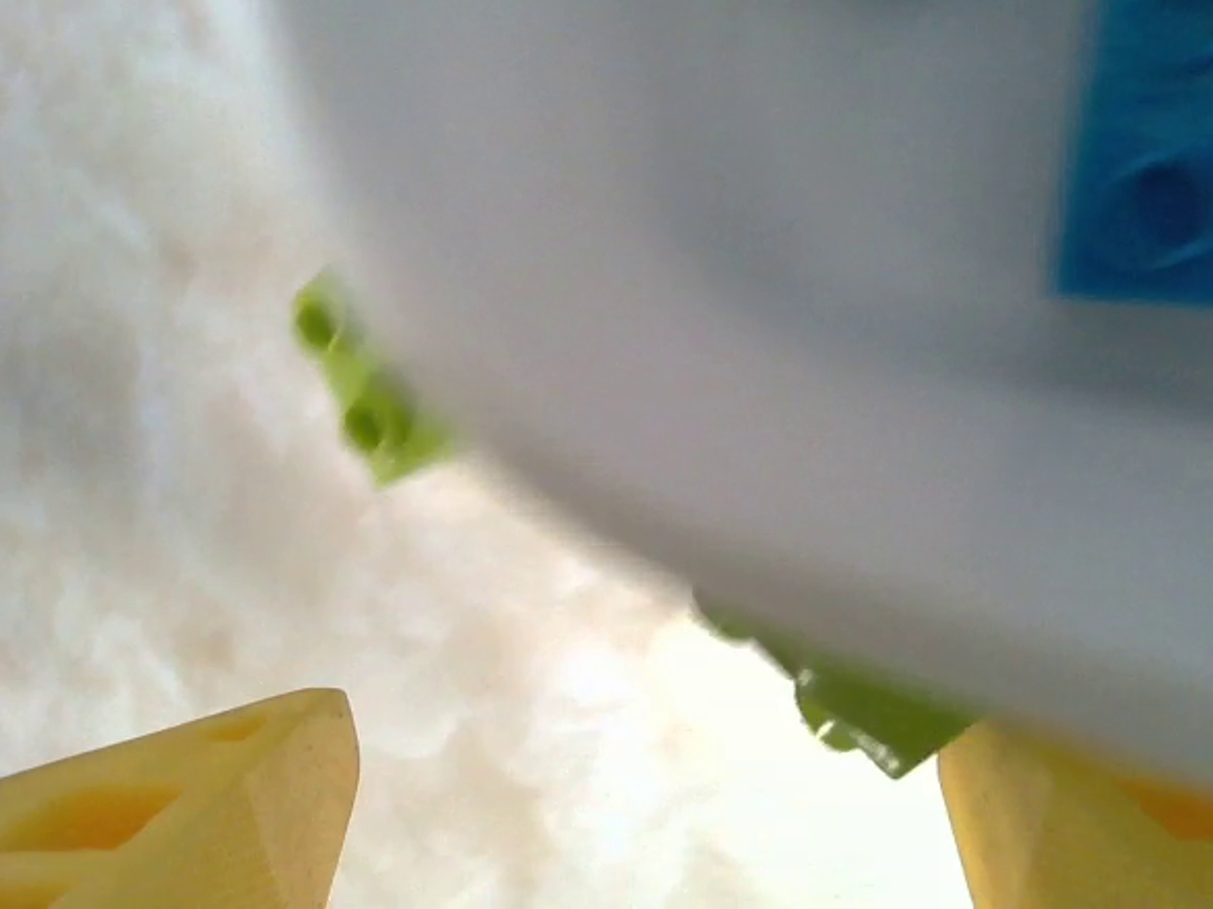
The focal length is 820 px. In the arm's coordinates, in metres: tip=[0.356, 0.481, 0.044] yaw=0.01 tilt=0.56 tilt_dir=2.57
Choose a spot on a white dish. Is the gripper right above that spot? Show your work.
White dish: pixel (705, 290)
Where the gripper would land: (741, 634)
Error right in the picture ≈ -0.004 m
Error up in the picture ≈ 0.050 m
Picture right, in the arm's axes = (cos(yaw), sin(yaw)) = (cos(0.01), sin(0.01)) = (1.000, 0.010)
Picture up, in the arm's axes = (-sin(yaw), cos(yaw)) = (-0.010, 1.000)
Move = error right * picture right + error up * picture up = -0.004 * (1.000, 0.010) + 0.050 * (-0.010, 1.000) = (-0.005, 0.050) m
New position = tip + move = (0.356, 0.481) + (-0.005, 0.050) = (0.351, 0.531) m
Distance to move = sqrt((-0.005)^2 + 0.050^2) = 0.050 m
Lined up (within 0.02 m)? 0.050 >= 0.02, so no
